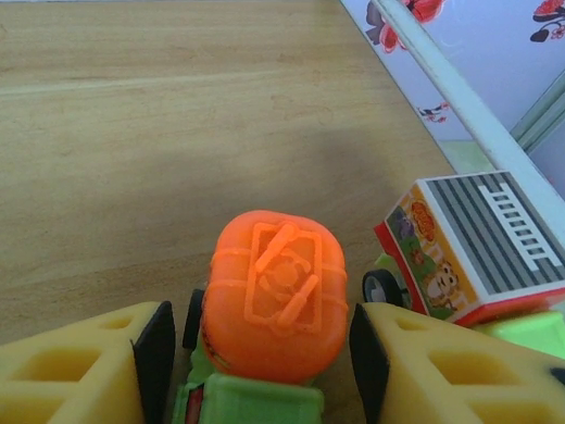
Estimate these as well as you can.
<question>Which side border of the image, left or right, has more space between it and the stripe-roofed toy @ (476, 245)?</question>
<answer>left</answer>
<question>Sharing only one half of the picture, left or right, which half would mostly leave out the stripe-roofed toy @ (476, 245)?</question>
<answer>left</answer>
